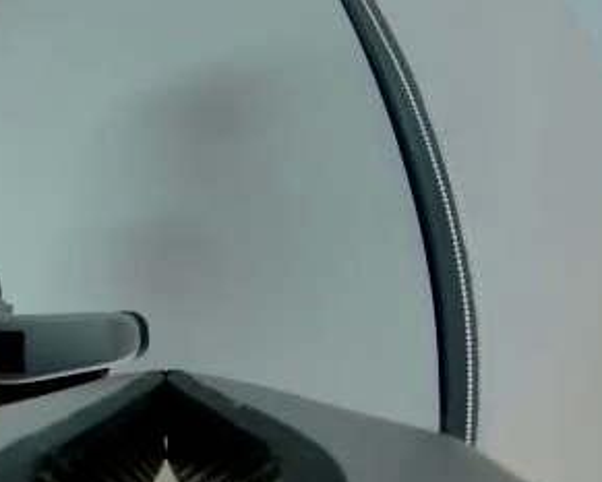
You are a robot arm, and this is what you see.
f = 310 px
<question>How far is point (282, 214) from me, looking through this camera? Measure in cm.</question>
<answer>roughly 40 cm</answer>
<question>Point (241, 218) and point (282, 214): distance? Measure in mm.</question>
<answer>roughly 53 mm</answer>
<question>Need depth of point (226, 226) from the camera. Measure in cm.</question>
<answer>roughly 40 cm</answer>
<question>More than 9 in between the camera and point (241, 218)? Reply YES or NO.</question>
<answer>YES</answer>
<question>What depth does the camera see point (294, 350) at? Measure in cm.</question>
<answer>roughly 38 cm</answer>
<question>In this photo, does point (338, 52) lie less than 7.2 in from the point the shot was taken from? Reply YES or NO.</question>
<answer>NO</answer>
